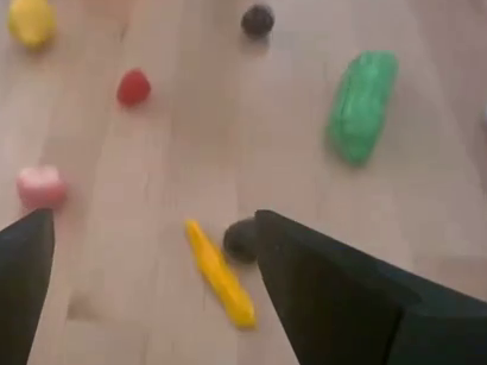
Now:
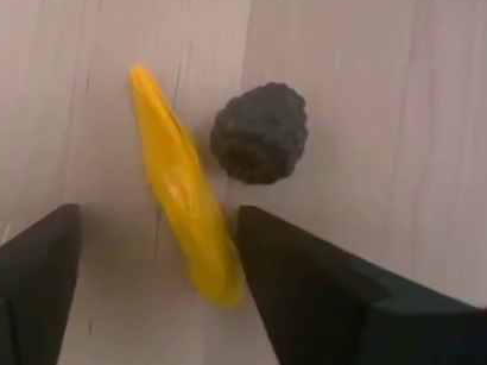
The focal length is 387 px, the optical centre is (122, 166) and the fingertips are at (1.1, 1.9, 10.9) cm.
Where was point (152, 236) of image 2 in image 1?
[202, 297]
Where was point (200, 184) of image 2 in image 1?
[224, 267]
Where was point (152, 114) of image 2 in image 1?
[197, 237]
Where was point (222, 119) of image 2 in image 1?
[229, 231]
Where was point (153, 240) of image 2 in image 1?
[202, 300]
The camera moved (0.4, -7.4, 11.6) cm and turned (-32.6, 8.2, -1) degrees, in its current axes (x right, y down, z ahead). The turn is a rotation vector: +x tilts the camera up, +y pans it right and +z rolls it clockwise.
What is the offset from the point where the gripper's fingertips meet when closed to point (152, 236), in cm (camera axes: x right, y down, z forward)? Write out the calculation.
Same point in image 1: (202, 297)
Lens distortion: small
Corrected for the turn = (202, 297) rotated by (32.6, -8.2, 1) degrees = (143, 70)
Disparity in y = 70 - 236 = -166 px
Pixels from centre = 70 - 166 = -96 px
Depth = (focal length * move down - pixels from centre * move ahead) / disparity = (387 * (-7.4) - (-96) * 11.6) / (-166) = (-2863.8 - (-1113.6)) / (-166) = -1750.2 / (-166) = 10.5 cm
Right of the camera = (x - centre x) * depth / focal length = (152 - 122) * 10.5 / 387 = 0.8 cm
Down from the camera = (y - centre y) * depth / focal length = (236 - 166) * 10.5 / 387 = 1.9 cm
From the fingertips = (right, down, depth) - fingertips = (0.8, 1.9, 10.5) - (1.1, 1.9, 10.9) = (-0.3, 0.0, -0.4) cm
Is that point where the fingertips would close? yes
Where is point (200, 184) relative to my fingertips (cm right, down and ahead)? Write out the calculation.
Same point in image 1: (224, 267)
Lens distortion: small
Corrected for the turn = (224, 267) rotated by (32.6, -8.2, 1) degrees = (166, 42)
Disparity in y = 42 - 184 = -142 px
Pixels from centre = 42 - 166 = -124 px
Depth = (focal length * move down - pixels from centre * move ahead) / disparity = (387 * (-7.4) - (-124) * 11.6) / (-142) = (-2863.8 - (-1438.4)) / (-142) = -1425.4 / (-142) = 10.0 cm
Right of the camera = (x - centre x) * depth / focal length = (200 - 122) * 10.0 / 387 = 2.0 cm
Down from the camera = (y - centre y) * depth / focal length = (184 - 166) * 10.0 / 387 = 0.5 cm
From the fingertips = (right, down, depth) - fingertips = (2.0, 0.5, 10.0) - (1.1, 1.9, 10.9) = (0.9, -1.4, -0.9) cm
Is that point where the fingertips would close? maybe
